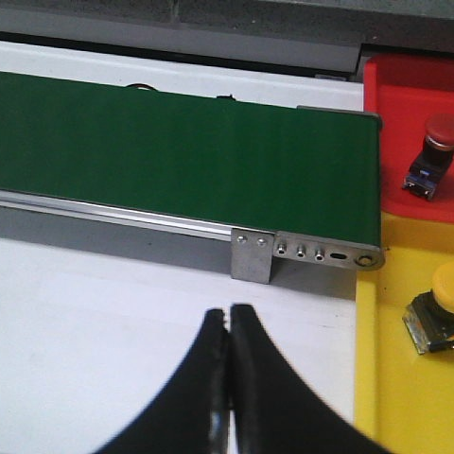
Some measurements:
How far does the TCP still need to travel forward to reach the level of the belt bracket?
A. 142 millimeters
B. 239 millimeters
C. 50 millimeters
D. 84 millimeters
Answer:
B. 239 millimeters
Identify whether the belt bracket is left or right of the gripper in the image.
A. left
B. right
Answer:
B. right
